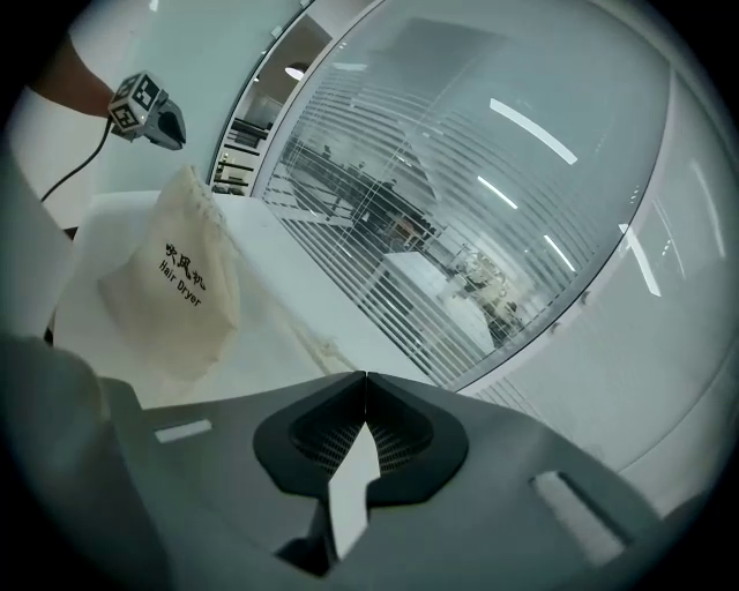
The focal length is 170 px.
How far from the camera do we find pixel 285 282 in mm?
405

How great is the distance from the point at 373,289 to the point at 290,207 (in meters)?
0.45

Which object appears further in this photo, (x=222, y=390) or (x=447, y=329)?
(x=447, y=329)

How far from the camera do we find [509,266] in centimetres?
31.8

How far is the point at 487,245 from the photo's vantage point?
335 millimetres

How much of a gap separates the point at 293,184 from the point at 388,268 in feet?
1.60

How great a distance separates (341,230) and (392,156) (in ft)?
0.83

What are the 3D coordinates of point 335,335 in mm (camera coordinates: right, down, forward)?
(-78, 96, 380)

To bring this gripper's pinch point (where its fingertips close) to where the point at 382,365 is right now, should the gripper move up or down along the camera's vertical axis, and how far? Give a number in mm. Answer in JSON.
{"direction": "down", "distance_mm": 118}

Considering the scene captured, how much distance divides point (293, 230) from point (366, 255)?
12.56 inches

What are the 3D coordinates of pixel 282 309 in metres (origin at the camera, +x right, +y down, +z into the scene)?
(-0.187, 0.037, 0.346)

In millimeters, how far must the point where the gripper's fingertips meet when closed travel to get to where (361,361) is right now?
278

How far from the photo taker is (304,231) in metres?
0.57

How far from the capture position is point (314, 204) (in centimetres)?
53.8

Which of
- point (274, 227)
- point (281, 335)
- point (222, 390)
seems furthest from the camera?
point (274, 227)

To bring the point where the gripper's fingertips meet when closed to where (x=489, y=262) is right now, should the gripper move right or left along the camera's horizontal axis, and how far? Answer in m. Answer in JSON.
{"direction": "right", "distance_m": 0.269}

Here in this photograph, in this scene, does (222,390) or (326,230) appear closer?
(222,390)

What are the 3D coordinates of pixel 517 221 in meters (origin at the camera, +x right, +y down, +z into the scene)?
(0.314, -0.152, 0.292)

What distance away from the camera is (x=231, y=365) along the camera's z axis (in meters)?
0.22

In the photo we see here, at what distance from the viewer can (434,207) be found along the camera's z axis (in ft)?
1.23

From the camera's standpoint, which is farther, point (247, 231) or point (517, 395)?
point (247, 231)

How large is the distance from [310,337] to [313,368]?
67 millimetres

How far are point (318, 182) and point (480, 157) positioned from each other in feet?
1.58

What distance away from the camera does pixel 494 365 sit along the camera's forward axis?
0.36 meters

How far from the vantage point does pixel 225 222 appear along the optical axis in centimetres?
40.3

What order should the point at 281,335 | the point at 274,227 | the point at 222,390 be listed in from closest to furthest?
the point at 222,390 < the point at 281,335 < the point at 274,227

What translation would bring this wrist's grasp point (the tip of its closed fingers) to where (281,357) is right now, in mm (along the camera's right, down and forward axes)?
(-150, 61, 170)
